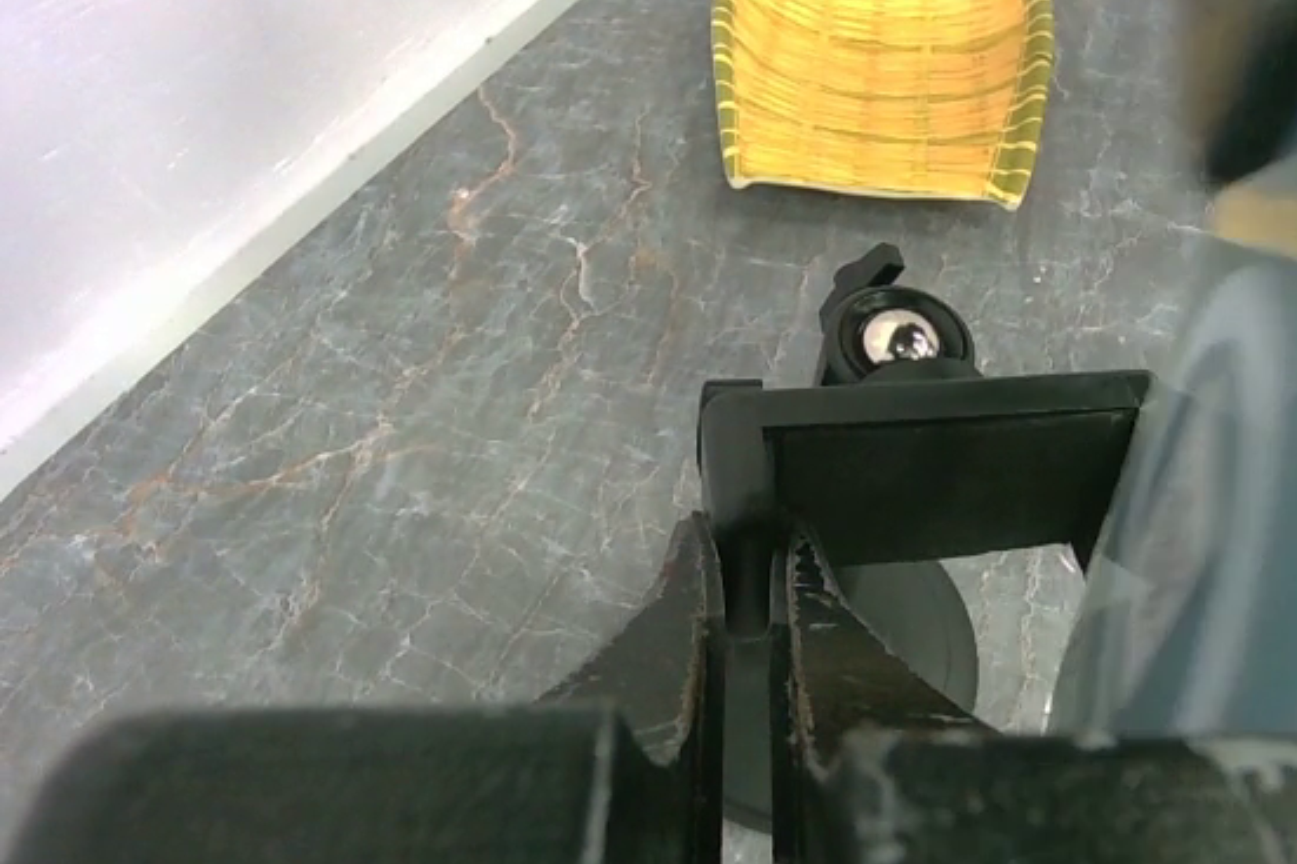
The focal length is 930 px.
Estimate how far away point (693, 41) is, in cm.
48.9
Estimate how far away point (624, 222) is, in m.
0.416
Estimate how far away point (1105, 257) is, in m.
0.416
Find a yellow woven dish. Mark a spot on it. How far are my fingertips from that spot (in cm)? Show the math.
Where the fingertips would meet: pixel (756, 545), depth ≈ 14.9 cm
Yellow woven dish: pixel (881, 43), depth ≈ 48.3 cm
Forward = object depth - fingertip depth = 48.3 - 14.9 = 33.4 cm
Right of the fingertips ≈ 6.2 cm
Down from the fingertips ≈ -22.1 cm
Distance = √(forward² + right² + down²) = √(33.4² + 6.2² + (-22.1)²) = 40.5 cm
